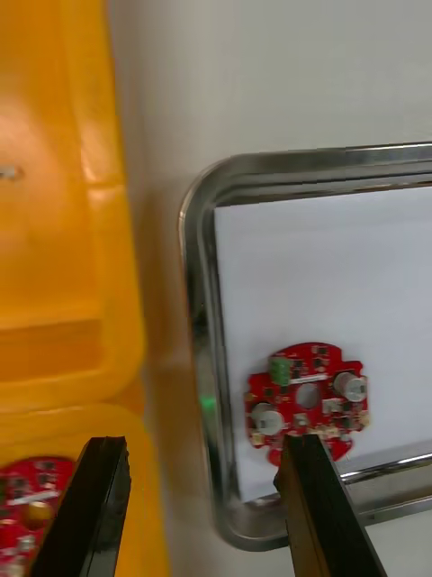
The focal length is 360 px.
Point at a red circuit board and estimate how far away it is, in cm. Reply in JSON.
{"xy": [305, 388], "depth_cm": 24.6}
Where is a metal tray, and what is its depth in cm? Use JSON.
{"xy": [407, 481], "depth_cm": 26.7}
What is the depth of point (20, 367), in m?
0.17
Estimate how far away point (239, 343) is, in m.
0.24
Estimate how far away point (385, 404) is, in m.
0.27
